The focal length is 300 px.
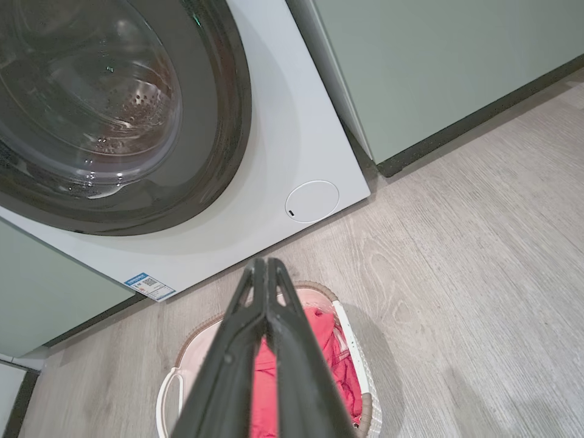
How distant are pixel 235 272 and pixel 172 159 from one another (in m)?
0.35

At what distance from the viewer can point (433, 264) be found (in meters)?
0.54

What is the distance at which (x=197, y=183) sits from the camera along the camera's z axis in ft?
1.64

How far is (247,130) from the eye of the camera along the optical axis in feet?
1.47

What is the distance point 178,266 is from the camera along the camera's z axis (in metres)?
0.68

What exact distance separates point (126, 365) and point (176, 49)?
0.76 metres

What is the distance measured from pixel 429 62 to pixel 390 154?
0.548 ft

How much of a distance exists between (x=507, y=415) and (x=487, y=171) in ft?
1.34

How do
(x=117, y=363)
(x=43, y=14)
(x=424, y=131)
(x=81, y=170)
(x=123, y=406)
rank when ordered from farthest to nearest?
(x=117, y=363), (x=123, y=406), (x=424, y=131), (x=81, y=170), (x=43, y=14)

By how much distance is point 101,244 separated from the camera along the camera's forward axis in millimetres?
590

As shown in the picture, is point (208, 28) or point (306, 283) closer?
point (208, 28)

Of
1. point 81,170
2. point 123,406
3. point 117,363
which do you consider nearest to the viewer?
point 81,170

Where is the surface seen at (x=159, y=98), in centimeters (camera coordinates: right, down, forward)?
(-20.5, -18.7, 44.3)

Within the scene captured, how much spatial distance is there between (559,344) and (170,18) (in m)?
0.64

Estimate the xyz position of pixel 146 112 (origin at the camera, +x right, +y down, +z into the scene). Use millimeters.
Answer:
(-233, -171, 456)

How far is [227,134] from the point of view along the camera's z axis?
17.74 inches

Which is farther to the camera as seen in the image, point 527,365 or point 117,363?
point 117,363

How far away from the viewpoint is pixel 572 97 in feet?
1.98

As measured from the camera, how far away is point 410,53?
0.48 metres

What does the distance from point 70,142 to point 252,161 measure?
308mm

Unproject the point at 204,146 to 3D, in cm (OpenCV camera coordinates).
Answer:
(-13.9, -11.5, 46.5)

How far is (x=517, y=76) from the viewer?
0.55 metres

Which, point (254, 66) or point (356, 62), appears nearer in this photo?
point (254, 66)
